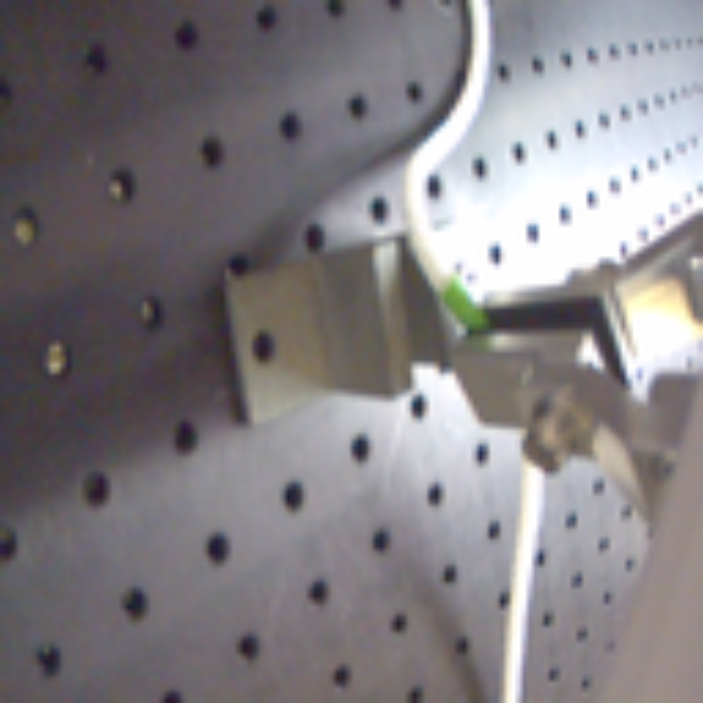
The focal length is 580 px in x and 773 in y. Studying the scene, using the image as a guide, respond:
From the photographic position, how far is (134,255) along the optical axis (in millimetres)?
133

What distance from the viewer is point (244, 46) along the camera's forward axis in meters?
0.146

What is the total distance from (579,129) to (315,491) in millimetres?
173

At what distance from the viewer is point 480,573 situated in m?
0.210

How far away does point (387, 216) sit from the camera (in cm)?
17.8

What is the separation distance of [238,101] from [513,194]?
0.369 feet

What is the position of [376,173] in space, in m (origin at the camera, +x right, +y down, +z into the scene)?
(0.006, -0.042, 0.173)

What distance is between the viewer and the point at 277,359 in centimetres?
15.3

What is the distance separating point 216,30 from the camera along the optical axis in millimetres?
141

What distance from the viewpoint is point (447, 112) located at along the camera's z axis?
0.623 feet

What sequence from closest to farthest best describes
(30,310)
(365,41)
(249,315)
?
(30,310)
(249,315)
(365,41)

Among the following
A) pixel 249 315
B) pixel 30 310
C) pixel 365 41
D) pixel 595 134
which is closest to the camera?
pixel 30 310

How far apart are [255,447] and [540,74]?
0.165 m

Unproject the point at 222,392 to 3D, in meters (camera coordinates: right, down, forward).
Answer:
(-0.035, 0.007, 0.148)

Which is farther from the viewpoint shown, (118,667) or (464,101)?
(464,101)

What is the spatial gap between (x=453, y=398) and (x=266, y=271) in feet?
0.257

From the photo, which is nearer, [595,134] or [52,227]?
[52,227]

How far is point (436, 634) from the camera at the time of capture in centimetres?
19.8

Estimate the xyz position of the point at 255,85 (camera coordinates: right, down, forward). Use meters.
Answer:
(-0.028, -0.055, 0.149)

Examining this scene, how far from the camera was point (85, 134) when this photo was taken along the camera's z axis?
12.4 centimetres

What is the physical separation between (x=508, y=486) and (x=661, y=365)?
0.442 ft

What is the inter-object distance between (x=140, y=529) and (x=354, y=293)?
0.071 meters

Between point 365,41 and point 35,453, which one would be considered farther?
point 365,41
